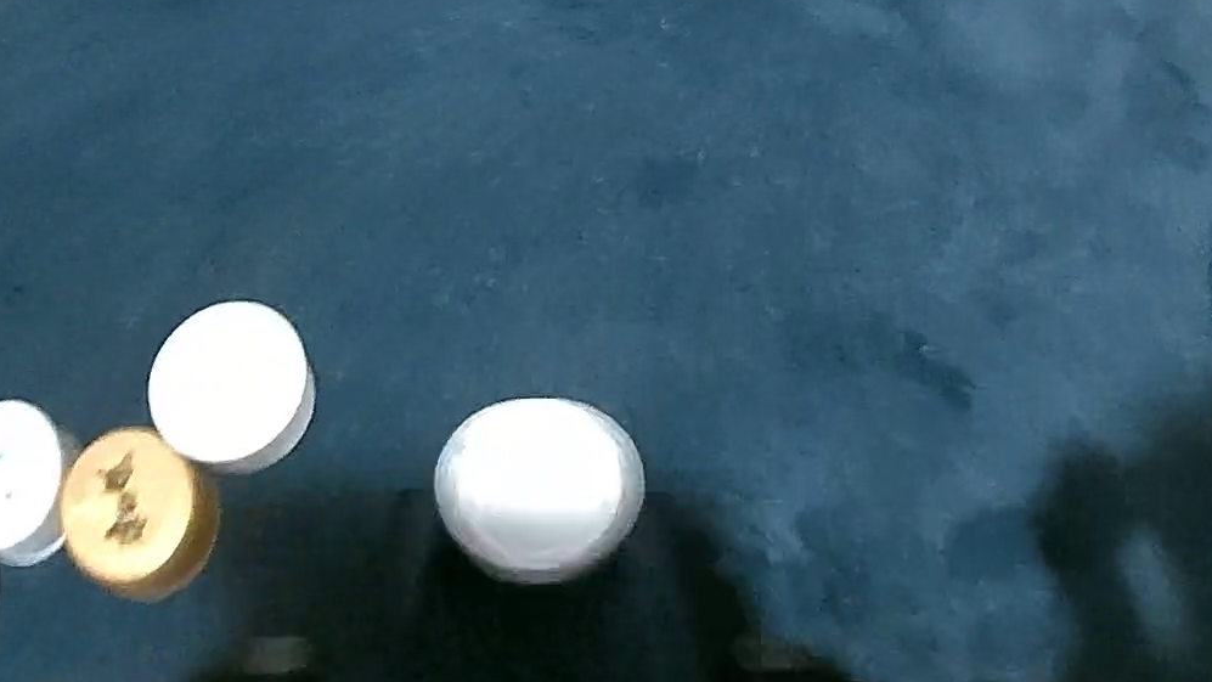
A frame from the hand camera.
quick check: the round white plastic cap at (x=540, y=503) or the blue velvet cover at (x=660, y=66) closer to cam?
round white plastic cap
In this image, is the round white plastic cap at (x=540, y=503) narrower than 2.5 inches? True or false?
true
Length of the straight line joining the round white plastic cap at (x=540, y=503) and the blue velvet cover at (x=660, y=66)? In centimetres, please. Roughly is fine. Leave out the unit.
12
